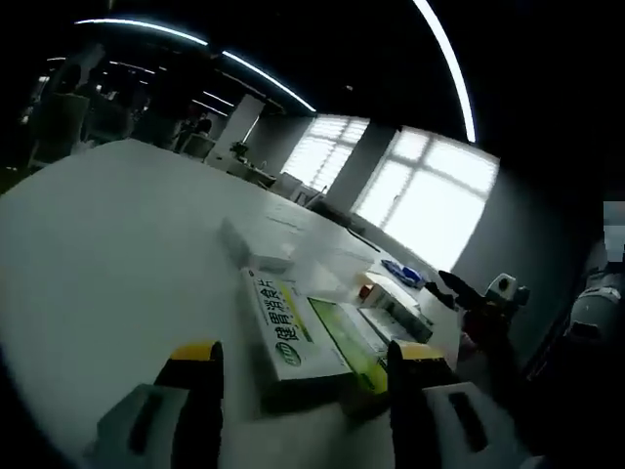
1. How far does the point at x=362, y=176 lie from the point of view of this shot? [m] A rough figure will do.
3.1m
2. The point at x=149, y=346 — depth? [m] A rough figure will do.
0.1m
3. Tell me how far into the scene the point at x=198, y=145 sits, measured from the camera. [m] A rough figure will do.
2.2m
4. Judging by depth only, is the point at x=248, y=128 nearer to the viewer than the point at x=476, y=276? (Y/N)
N
